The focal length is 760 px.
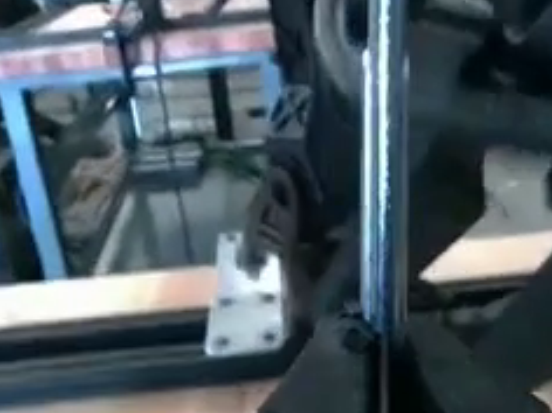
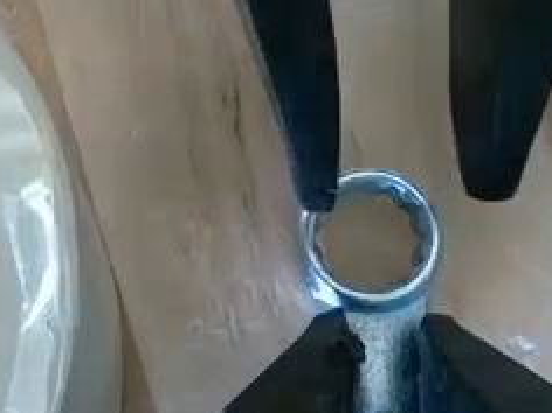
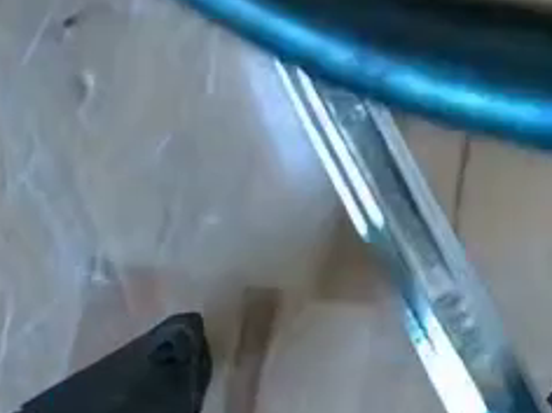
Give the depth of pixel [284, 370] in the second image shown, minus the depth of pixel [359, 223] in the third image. -0.029 meters
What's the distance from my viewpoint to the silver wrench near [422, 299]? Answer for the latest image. 0.110 meters
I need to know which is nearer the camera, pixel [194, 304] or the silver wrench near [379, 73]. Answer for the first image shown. the silver wrench near [379, 73]
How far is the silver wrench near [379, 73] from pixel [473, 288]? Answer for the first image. 0.445 meters
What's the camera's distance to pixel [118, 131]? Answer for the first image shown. 2.814 meters
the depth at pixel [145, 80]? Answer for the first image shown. 1.682 meters
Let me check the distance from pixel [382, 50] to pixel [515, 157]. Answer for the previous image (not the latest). 0.033 meters
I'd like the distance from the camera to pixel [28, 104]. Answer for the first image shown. 1.726 meters
